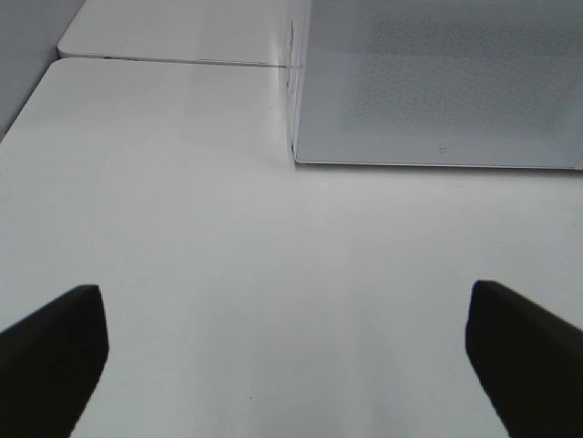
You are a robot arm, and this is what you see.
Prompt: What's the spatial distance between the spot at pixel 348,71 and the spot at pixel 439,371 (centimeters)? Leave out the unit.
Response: 28.9

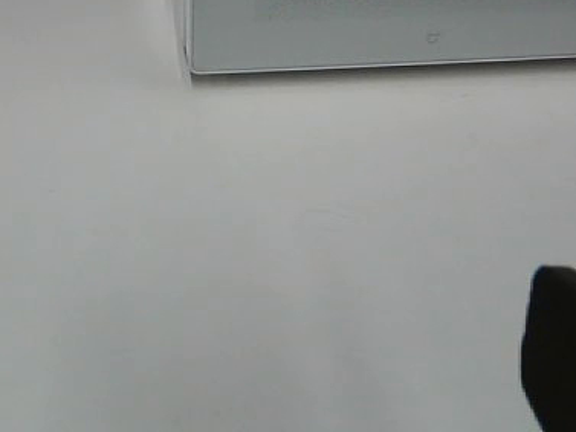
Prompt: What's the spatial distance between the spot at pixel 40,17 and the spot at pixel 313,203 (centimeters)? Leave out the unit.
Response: 27.2

